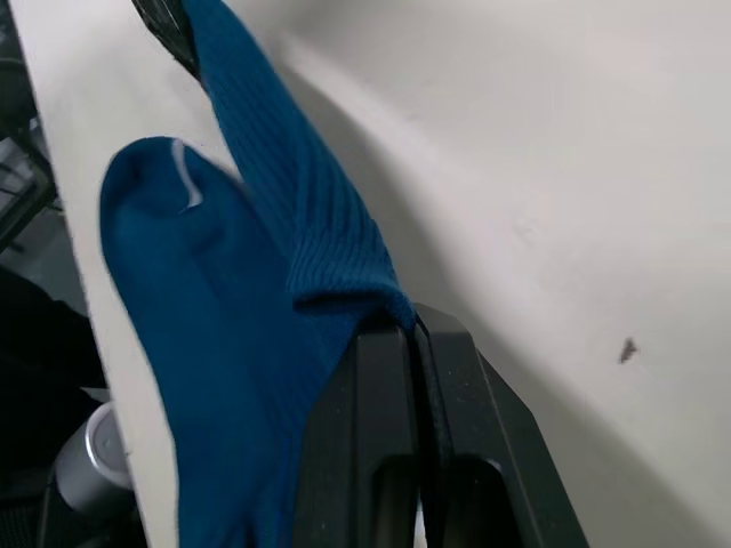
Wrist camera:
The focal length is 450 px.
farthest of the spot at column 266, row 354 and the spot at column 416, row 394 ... the spot at column 266, row 354
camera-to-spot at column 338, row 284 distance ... 0.091 m
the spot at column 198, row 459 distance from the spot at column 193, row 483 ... 0.007 m
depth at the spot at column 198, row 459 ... 0.147 m
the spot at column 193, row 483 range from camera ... 0.145 m
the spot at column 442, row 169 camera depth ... 0.159 m
